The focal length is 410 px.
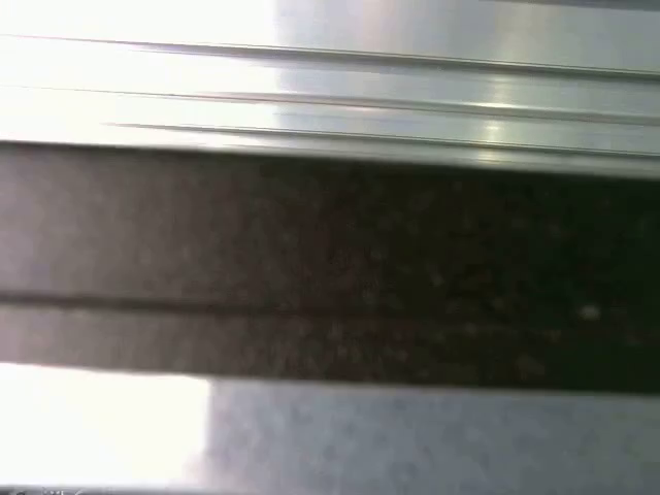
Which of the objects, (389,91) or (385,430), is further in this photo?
(389,91)

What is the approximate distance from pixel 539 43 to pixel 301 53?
114 mm

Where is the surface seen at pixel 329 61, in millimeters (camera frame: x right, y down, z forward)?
(1, -93, 196)

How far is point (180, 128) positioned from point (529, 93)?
0.549 ft

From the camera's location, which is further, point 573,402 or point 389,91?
point 389,91

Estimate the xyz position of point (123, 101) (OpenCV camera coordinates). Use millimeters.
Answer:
(-97, -72, 192)

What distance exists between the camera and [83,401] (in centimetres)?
17.4

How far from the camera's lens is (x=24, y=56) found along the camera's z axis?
0.624 ft

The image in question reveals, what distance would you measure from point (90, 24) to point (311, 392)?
0.198 m

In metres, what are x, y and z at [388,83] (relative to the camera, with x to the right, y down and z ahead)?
(0.029, -0.083, 0.197)

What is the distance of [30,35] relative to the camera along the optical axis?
7.48 inches

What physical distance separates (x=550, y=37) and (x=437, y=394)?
0.571 ft

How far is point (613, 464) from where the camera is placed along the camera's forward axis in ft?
0.561

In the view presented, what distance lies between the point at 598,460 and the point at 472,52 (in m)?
0.191

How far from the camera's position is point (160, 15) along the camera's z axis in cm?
18.9

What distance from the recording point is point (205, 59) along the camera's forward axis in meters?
0.192

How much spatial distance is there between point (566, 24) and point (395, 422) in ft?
0.655

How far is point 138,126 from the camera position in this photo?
7.56 inches

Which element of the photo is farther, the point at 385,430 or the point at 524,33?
the point at 524,33

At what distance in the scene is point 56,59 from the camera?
0.626 feet

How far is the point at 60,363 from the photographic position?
17.6 centimetres
